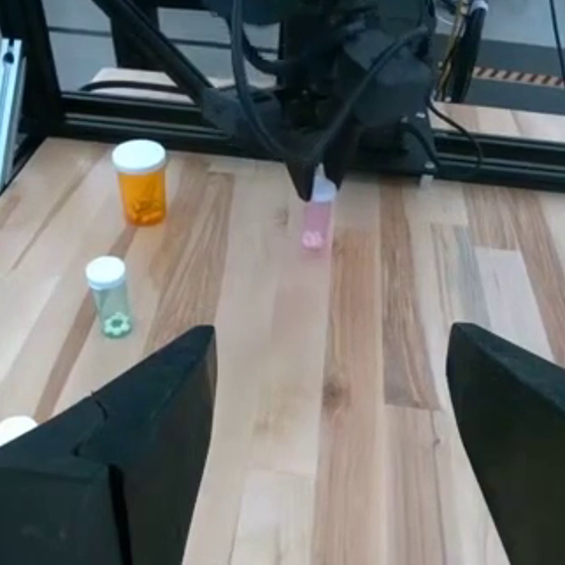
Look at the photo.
Suppose a fan blew on the small orange bottle located at 139,158 from the side that faces the centre of the picture. Which way would it get pushed, right or left?
(a) left
(b) right
-> a
To nest the pink bottle located at 318,207 onto the small orange bottle located at 139,158, which horizontal direction must the pink bottle located at 318,207 move as the camera sees it: left or right?
(a) left
(b) right
-> a
If a sideways scanning beam hits the small bluish medicine bottle located at 107,267 after the pink bottle located at 318,207, is it travelling toward the right or left?
(a) right
(b) left
-> b
From the wrist camera's view, which side of the small bluish medicine bottle located at 107,267 faces away from the gripper: right or left?
(a) left
(b) right
-> a
